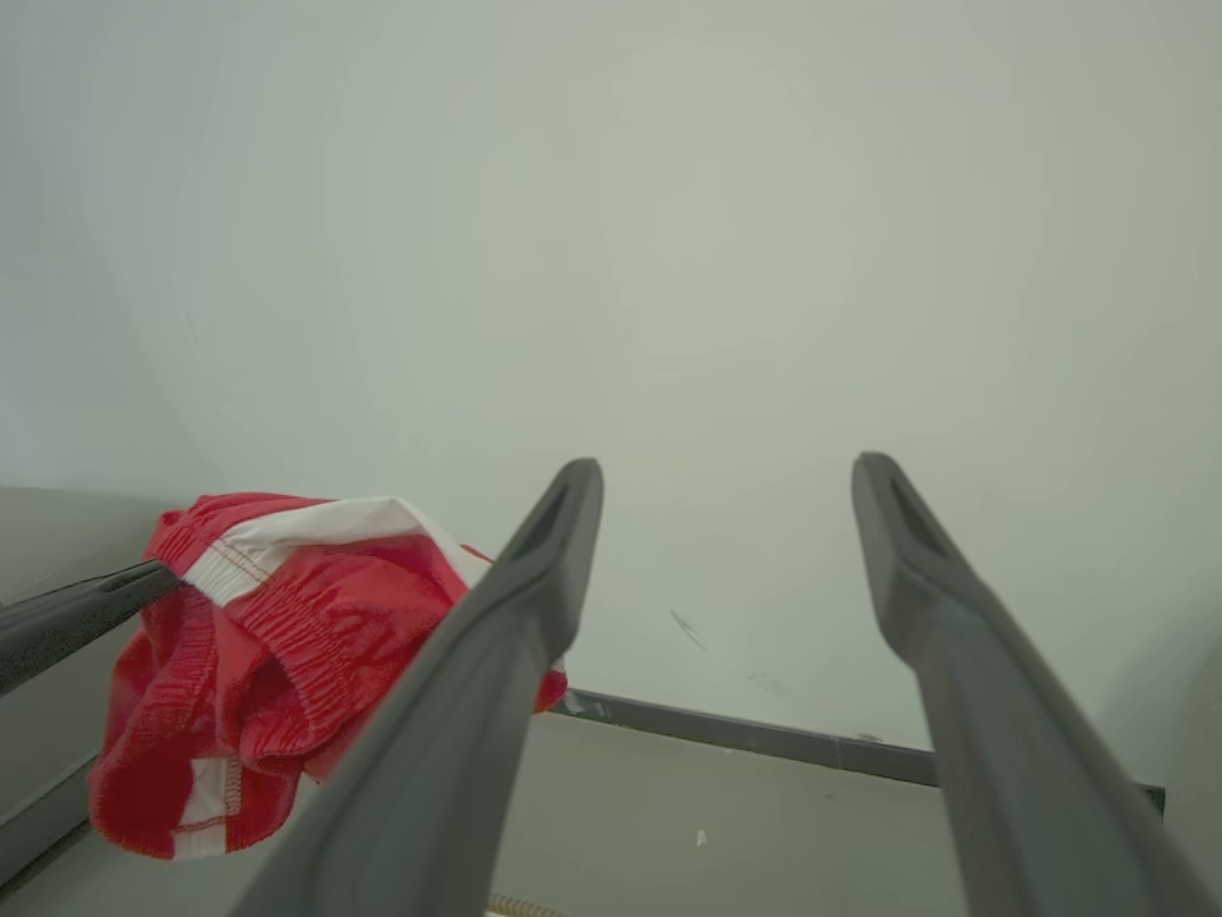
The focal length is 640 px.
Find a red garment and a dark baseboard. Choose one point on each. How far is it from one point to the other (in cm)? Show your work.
Red garment: at (265, 659), depth ≈ 20.9 cm
Dark baseboard: at (850, 755), depth ≈ 66.7 cm
Offset across the image ≈ 39.6 cm
Depth offset = 66.7 - 20.9 = 45.8 cm
Distance = √(offset across the image² + depth offset²) = √(39.6² + 45.8²) = 60.5 cm
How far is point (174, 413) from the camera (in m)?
0.905
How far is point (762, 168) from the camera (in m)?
0.439
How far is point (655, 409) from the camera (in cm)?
56.9
